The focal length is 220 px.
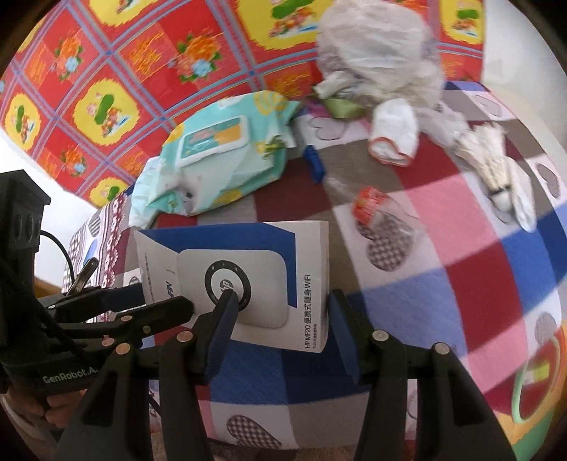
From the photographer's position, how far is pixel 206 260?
126mm

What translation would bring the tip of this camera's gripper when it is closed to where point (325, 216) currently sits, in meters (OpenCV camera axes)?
(0.036, -0.056, 0.063)

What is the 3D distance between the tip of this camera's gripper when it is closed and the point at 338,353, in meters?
0.06

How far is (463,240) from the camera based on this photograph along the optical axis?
0.14m

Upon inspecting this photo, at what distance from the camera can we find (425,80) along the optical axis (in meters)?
0.14

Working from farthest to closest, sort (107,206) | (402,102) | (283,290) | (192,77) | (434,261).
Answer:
(107,206)
(192,77)
(402,102)
(434,261)
(283,290)

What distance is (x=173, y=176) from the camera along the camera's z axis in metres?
0.23

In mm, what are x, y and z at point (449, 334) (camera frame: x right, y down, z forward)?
(127, 74, 118)

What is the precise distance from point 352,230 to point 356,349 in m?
0.12

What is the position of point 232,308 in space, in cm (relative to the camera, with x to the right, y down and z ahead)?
(-2.7, 3.7, 10.8)

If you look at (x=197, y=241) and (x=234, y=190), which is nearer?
(x=197, y=241)

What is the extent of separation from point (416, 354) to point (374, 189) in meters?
0.12

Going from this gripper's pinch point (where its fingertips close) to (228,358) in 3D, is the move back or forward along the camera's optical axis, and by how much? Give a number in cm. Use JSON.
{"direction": "forward", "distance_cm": 3.7}

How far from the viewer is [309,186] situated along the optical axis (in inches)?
8.31

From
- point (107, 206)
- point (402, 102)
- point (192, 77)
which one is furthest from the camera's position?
point (107, 206)

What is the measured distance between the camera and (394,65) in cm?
13.6

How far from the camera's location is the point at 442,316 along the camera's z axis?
12.7 centimetres

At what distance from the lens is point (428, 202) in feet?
0.55

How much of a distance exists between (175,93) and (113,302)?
0.885 ft

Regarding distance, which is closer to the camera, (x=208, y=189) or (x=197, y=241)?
(x=197, y=241)

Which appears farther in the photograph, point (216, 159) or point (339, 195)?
point (216, 159)

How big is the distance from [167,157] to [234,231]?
0.20 metres

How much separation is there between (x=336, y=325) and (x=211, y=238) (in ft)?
0.28

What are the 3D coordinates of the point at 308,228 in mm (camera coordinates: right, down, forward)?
(12, -5, 107)

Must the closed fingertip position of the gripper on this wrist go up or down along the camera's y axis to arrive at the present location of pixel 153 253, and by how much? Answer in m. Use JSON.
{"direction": "up", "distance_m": 0.025}

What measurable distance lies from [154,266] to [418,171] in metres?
0.25

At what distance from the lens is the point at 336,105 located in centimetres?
22.4
